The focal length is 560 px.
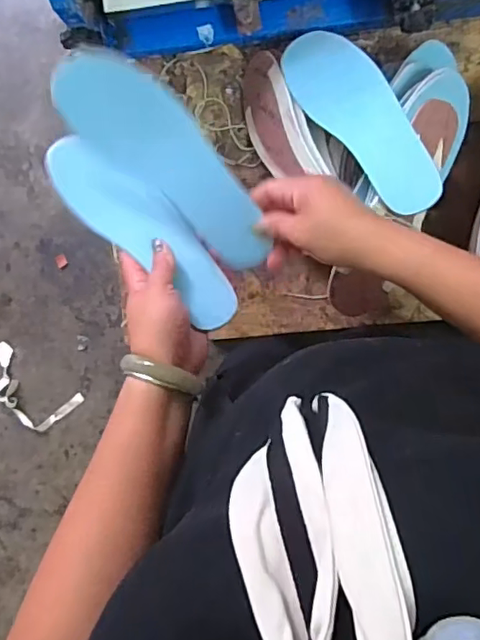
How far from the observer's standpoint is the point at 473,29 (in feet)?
2.09

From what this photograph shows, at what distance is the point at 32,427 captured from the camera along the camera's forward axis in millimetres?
1462

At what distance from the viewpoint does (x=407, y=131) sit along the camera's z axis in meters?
0.54

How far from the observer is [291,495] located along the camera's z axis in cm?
22.3

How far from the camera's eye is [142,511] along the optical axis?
42.2 centimetres

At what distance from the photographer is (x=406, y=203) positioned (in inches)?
21.04

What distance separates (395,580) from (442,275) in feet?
0.87

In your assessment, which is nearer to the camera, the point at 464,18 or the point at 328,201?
the point at 328,201

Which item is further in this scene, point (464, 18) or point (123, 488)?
point (464, 18)

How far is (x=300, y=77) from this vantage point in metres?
0.58

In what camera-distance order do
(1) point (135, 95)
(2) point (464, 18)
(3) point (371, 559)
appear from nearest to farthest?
(3) point (371, 559) < (1) point (135, 95) < (2) point (464, 18)

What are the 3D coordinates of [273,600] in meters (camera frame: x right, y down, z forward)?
(0.011, 0.092, 0.200)

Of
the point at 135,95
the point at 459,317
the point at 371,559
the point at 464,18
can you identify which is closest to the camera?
the point at 371,559

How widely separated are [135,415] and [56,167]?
0.24 m

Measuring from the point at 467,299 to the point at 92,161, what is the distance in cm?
34.5

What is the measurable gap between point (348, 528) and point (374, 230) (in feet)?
0.90

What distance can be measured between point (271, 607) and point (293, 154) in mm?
496

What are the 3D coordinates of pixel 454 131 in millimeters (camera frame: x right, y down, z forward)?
(224, -199, 570)

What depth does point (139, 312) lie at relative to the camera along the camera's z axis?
467 millimetres

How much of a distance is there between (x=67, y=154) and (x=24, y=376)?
1.06m

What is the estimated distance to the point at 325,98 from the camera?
57.3 cm

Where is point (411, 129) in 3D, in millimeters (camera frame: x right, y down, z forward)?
(169, -189, 537)
